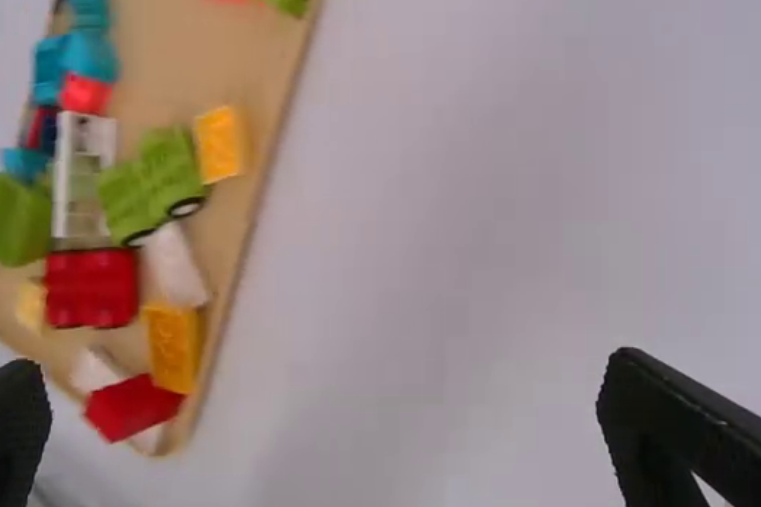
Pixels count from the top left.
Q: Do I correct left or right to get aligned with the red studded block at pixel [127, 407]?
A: Compared with the jaws, the red studded block at pixel [127, 407] is off to the left.
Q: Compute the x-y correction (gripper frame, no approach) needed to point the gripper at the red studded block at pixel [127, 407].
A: The alignment correction needed for the red studded block at pixel [127, 407] in the end effector's frame is 12.7 cm left and 22.6 cm down.
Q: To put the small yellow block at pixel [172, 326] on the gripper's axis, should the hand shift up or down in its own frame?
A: For pointing at the small yellow block at pixel [172, 326], the required vertical shift in the end effector's frame is down.
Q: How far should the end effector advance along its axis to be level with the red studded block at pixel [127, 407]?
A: Along the tool axis, the red studded block at pixel [127, 407] sits beyond the tool tip by 19.8 cm.
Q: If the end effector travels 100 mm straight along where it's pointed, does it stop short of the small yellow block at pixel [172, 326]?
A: Yes
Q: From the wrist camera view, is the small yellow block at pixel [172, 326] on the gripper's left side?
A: Yes
